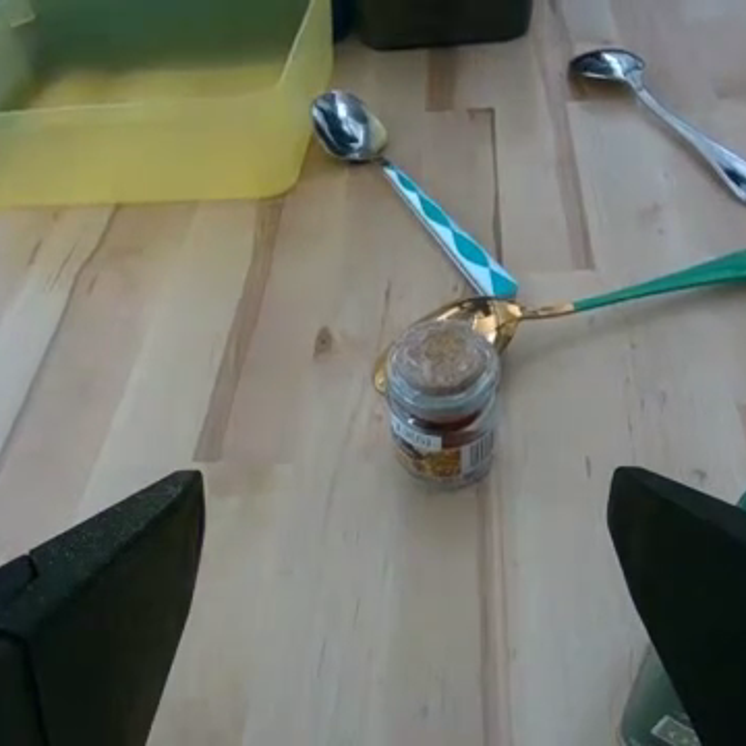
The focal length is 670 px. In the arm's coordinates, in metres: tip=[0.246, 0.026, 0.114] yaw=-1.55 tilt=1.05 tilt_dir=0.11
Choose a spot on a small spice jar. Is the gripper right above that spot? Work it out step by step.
Small spice jar: pixel (444, 405)
Where the gripper would land: (443, 706)
Error right in the picture ~ 0.009 m
Error up in the picture ~ 0.079 m
Picture right, in the arm's axes = (cos(yaw), sin(yaw)) = (cos(-1.55), sin(-1.55)) = (0.021, -1.000)
Picture up, in the arm's axes = (-sin(yaw), cos(yaw)) = (1.000, 0.021)
Move = error right * picture right + error up * picture up = 0.009 * (0.021, -1.000) + 0.079 * (1.000, 0.021) = (0.079, -0.007) m
New position = tip + move = (0.246, 0.026) + (0.079, -0.007) = (0.325, 0.019) m
Distance to move = sqrt(0.079**2 + (-0.007)**2) = 0.079 m
Lined up (within 0.02 m)? 0.079 >= 0.02, so no
